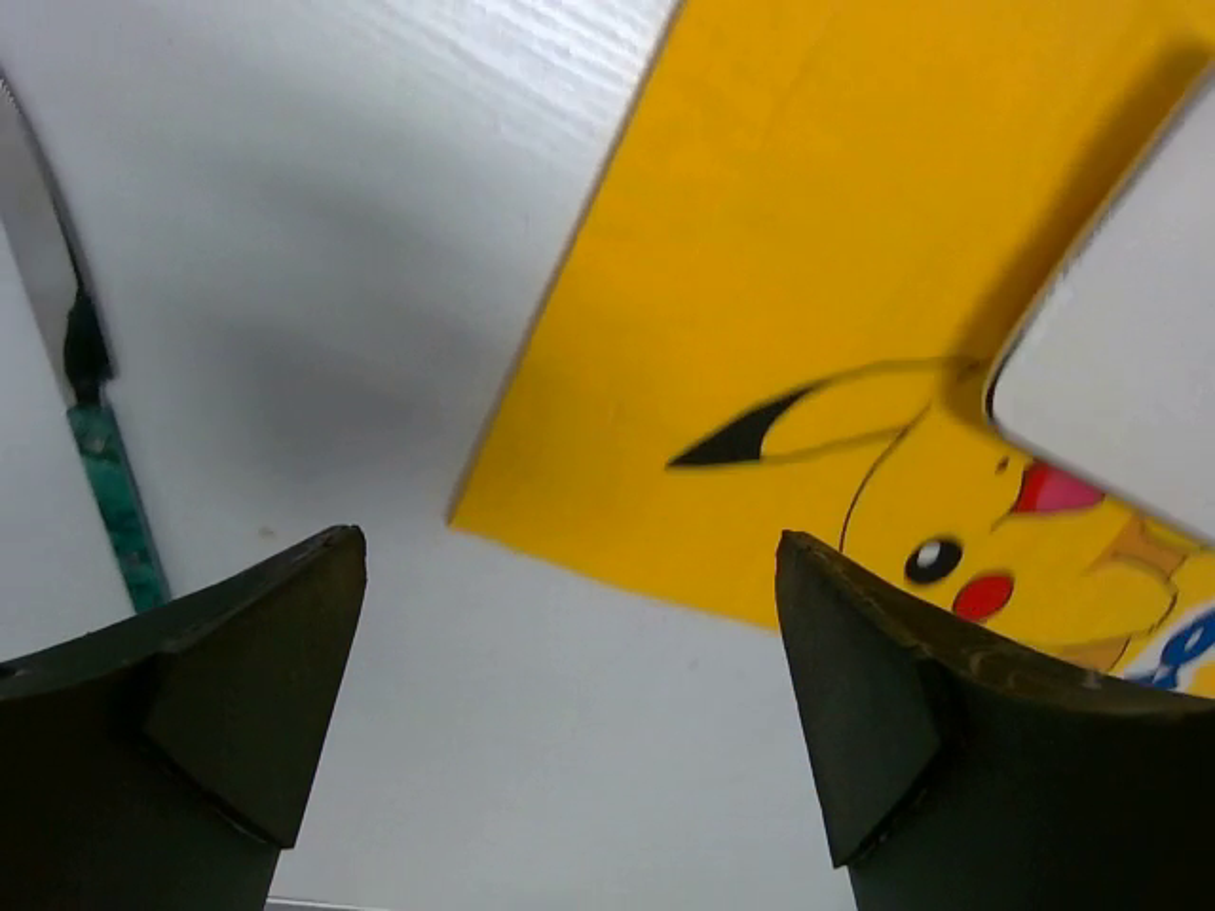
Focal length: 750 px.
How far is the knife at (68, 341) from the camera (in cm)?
23.7
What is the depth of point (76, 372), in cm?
24.0
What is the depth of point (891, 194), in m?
0.27
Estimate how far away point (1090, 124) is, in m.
0.27
